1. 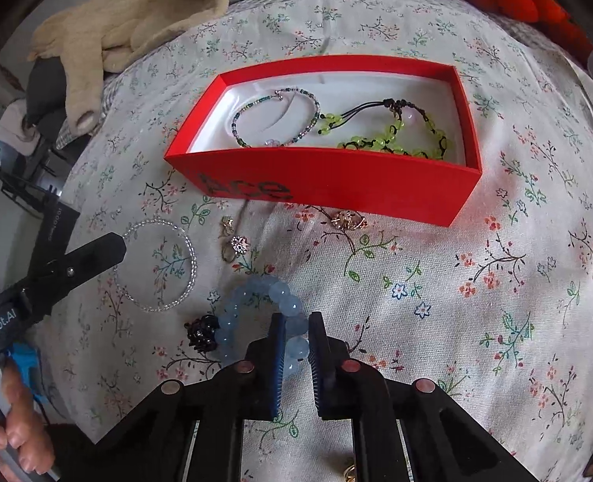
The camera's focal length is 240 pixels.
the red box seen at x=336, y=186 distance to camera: 12 cm
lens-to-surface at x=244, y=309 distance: 15 cm
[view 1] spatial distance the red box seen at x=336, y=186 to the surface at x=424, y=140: 5 cm
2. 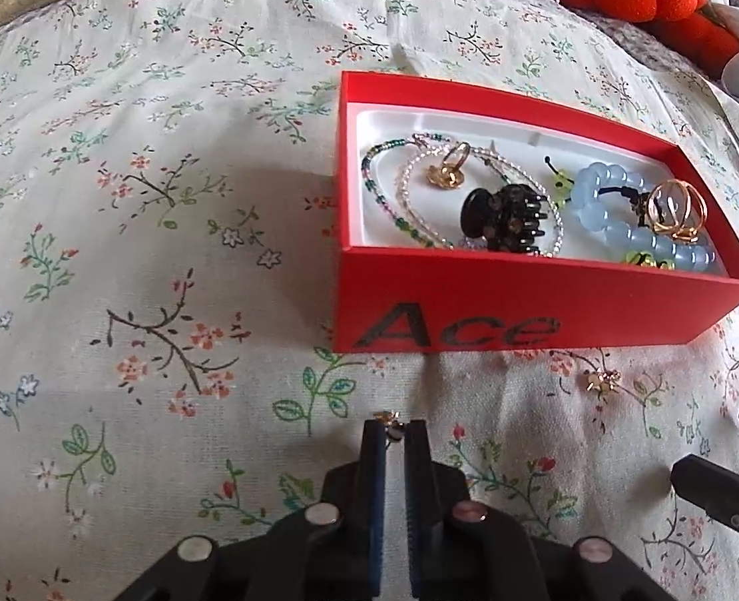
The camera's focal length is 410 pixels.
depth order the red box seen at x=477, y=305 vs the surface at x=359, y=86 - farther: The surface at x=359, y=86
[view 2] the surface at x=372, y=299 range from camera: 11 cm
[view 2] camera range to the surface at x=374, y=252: 10 cm
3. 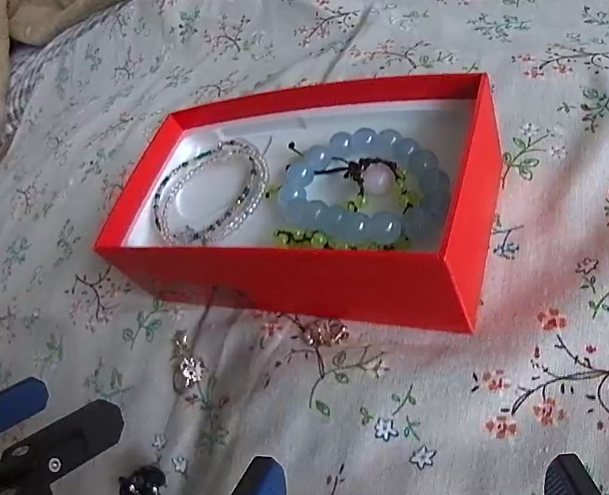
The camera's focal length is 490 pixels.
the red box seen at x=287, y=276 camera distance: 19 cm
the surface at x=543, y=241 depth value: 19 cm
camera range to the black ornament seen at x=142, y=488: 20 cm
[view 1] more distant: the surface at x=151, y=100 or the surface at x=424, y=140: The surface at x=151, y=100
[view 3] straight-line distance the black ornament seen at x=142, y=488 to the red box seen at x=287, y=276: 12 cm
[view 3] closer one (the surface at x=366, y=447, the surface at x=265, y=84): The surface at x=366, y=447
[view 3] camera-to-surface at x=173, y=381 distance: 24 cm
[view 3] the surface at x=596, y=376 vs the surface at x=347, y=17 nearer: The surface at x=596, y=376
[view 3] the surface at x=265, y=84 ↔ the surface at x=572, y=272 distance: 25 cm
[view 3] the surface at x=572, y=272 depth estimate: 17 cm
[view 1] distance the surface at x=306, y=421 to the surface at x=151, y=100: 47 cm
